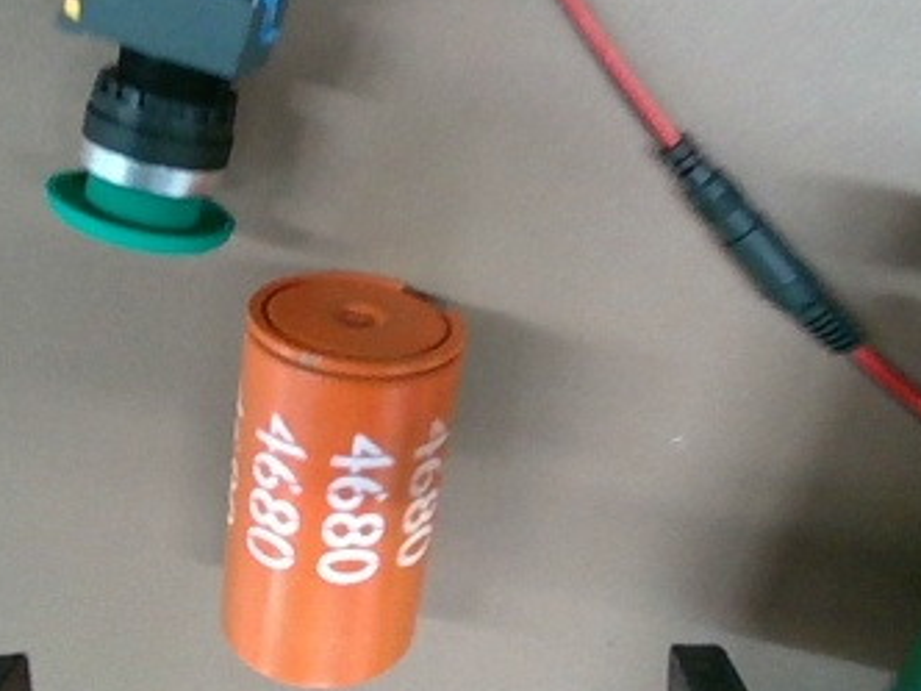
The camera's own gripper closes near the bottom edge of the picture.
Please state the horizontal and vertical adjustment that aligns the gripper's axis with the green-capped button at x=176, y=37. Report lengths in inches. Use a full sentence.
In gripper coordinates, pointing the fingers straight at the green-capped button at x=176, y=37 calls for a shift of 1.4 in left and 4.0 in up.

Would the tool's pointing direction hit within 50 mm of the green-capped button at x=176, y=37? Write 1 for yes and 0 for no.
0

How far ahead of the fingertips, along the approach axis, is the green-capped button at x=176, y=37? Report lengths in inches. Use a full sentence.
In the gripper's forward direction, the gap from the tips to the green-capped button at x=176, y=37 measures 1.7 in.

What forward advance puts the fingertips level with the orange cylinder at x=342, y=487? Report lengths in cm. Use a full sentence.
Along where the gripper points, the separation between its tips and the orange cylinder at x=342, y=487 is 5.3 cm.

